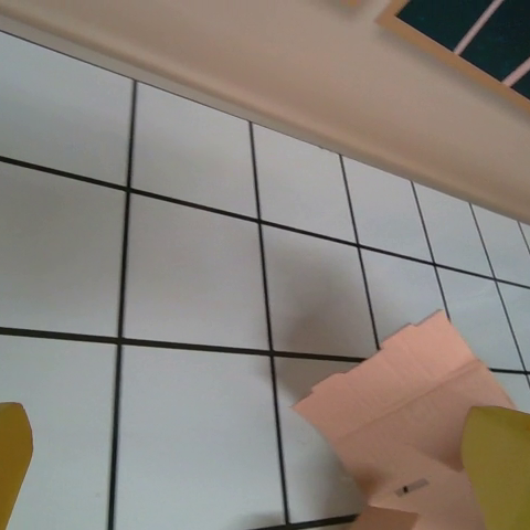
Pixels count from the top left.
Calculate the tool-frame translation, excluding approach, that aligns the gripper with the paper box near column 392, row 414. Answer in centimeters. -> right 8.1 cm and down 10.3 cm
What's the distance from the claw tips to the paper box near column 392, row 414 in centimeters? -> 16.9 cm
